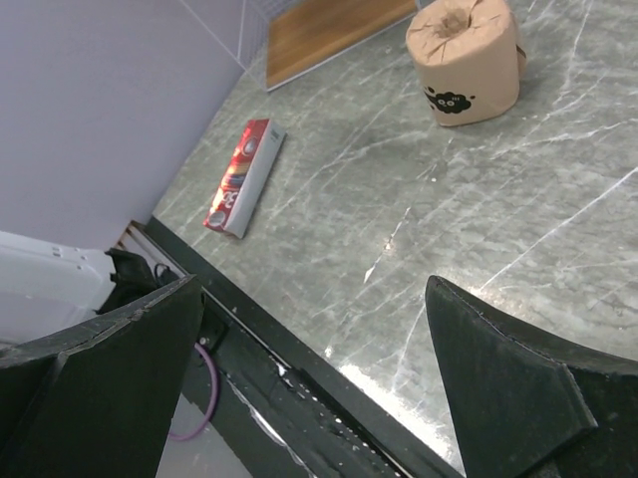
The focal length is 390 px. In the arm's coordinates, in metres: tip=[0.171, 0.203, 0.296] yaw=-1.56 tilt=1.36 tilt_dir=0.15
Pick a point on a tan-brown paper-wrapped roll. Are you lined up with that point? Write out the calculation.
Tan-brown paper-wrapped roll: pixel (464, 42)
Where the gripper would land if lowered vertically: (482, 369)
Gap right in the image ≈ 0.053 m, after correcting for the viewing angle (in raw pixels, the point is left of the landing spot)
Gap up in the image ≈ 0.298 m
Image right, in the arm's axes = (cos(yaw), sin(yaw)) = (cos(-1.56), sin(-1.56)) = (0.011, -1.000)
Image up, in the arm's axes = (-sin(yaw), cos(yaw)) = (1.000, 0.011)
Move = gap right × image right + gap up × image up = 0.053 × (0.011, -1.000) + 0.298 × (1.000, 0.011) = (0.299, -0.050) m
Goal = tip + move = (0.171, 0.203) + (0.299, -0.050) = (0.470, 0.153) m
Length of the move = √(0.299² + (-0.050)²) = 0.303 m
Lined up (within 0.02 m)? 0.303 ≥ 0.02, so no
